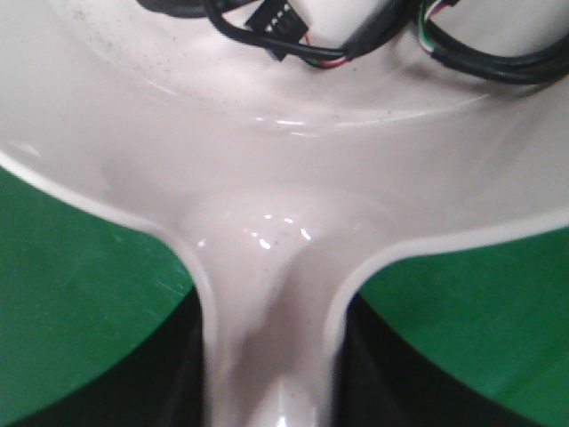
The spot at x=224, y=28 appears at a camera distance of one hundred thirty-five millimetres.
In camera coordinates, the spot at x=429, y=223 has a depth of one hundred three millimetres.
The Euclidean distance from the spot at x=81, y=173 to the spot at x=429, y=223 measures eighty-seven millimetres.
